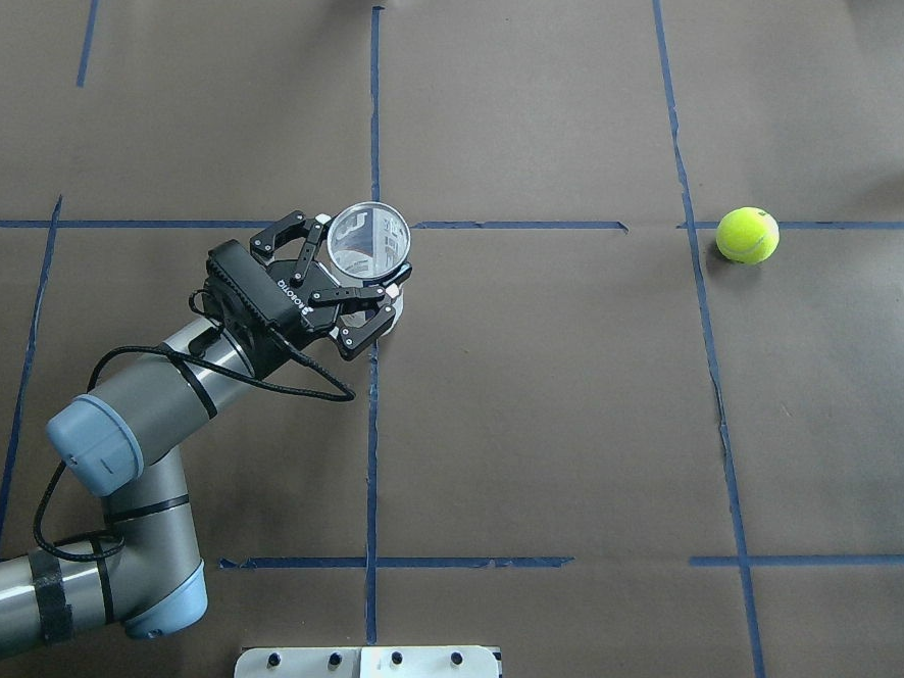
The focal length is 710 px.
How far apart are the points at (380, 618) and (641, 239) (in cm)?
54.3
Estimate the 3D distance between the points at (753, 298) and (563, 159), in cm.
28.9
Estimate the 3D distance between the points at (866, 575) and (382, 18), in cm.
90.3
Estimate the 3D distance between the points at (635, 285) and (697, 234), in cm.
11.1
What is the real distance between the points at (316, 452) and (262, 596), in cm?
15.7
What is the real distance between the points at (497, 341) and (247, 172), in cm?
38.8
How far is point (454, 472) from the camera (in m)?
0.791
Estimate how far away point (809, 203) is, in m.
0.911
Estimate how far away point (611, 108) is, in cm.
96.4
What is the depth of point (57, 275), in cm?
86.3
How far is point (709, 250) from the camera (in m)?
0.888
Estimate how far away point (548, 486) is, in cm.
78.7
